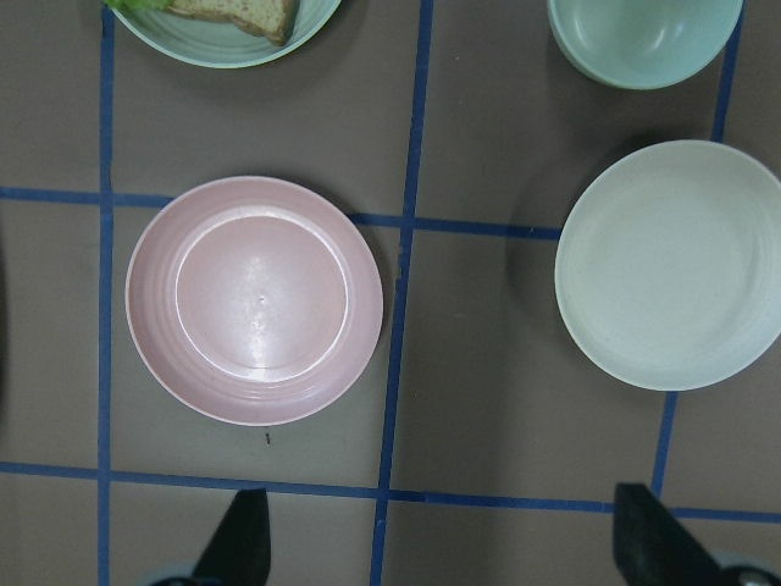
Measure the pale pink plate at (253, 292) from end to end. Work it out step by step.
Actual span: about 20.4 cm
Opposite edges: (163, 210), (344, 391)
Span in pixels = sqrt((344 - 163)^2 + (391 - 210)^2) = 256 px
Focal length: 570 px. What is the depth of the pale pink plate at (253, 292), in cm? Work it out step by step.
Depth = focal length * actual span / span in pixels = 570 * 20.4 / 256 = 45.4 cm
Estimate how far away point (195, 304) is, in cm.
47.0
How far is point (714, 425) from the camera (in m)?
0.499
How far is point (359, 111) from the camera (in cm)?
44.9
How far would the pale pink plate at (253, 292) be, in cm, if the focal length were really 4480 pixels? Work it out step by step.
Depth = focal length * actual span / span in pixels = 4480 * 20.4 / 256 = 357.0 cm
